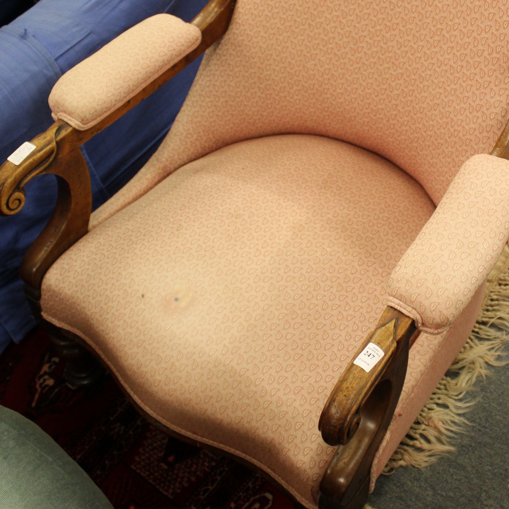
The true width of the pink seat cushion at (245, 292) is 482 mm.
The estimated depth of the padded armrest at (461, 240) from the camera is 1120 mm.
